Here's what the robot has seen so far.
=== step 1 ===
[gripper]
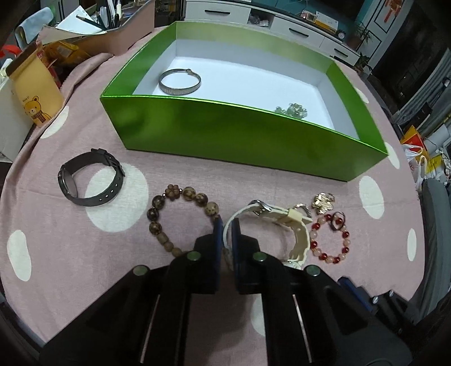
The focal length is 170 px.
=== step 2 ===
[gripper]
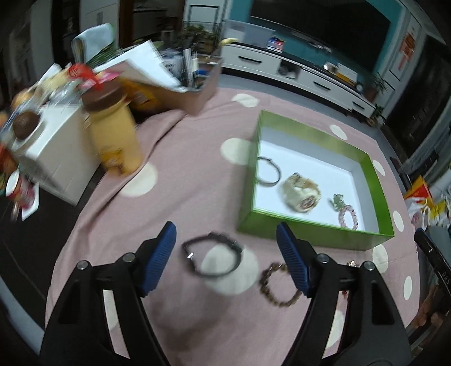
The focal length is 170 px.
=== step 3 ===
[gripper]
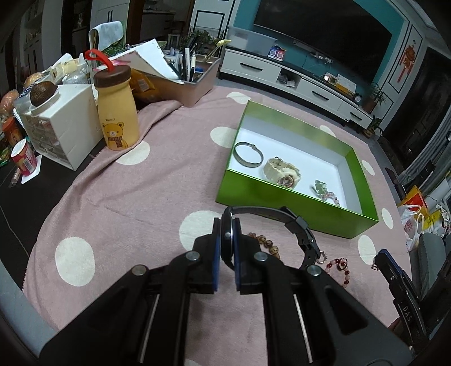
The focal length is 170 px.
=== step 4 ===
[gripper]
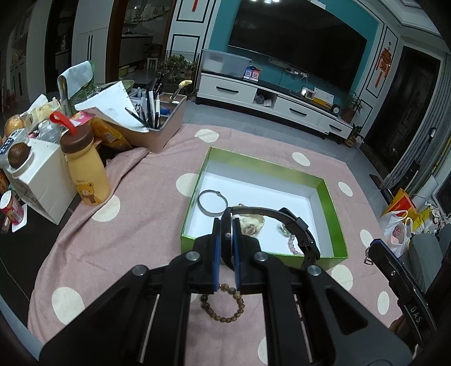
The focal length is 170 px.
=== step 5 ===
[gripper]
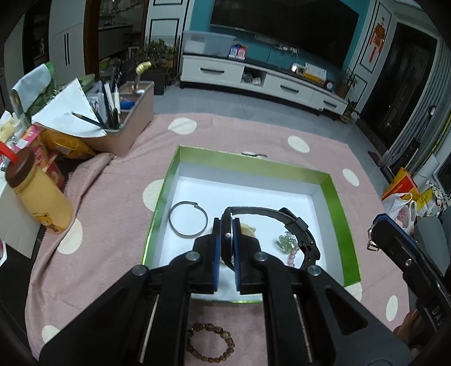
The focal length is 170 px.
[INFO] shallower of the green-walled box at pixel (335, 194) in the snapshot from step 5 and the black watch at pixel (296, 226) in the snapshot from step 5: the black watch
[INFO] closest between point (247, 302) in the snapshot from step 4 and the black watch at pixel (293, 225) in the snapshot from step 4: the black watch at pixel (293, 225) in the snapshot from step 4
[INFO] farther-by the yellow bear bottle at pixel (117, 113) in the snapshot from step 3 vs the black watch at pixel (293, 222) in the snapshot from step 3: 9 centimetres
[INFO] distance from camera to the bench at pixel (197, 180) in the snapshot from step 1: 16 centimetres
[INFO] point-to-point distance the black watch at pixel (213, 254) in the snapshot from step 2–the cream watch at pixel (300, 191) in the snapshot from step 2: 15 centimetres
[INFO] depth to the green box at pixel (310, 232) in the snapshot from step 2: 19 centimetres
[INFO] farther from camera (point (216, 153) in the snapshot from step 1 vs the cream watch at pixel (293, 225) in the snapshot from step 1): point (216, 153) in the snapshot from step 1
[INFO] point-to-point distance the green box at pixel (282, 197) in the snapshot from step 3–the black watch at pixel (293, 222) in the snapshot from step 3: 9 centimetres
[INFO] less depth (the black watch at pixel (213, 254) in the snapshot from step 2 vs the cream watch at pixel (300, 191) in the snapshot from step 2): the black watch
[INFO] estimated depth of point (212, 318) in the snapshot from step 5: 17 centimetres
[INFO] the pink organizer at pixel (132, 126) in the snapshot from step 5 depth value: 31 centimetres
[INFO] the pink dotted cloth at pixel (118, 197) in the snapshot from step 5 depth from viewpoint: 25 centimetres
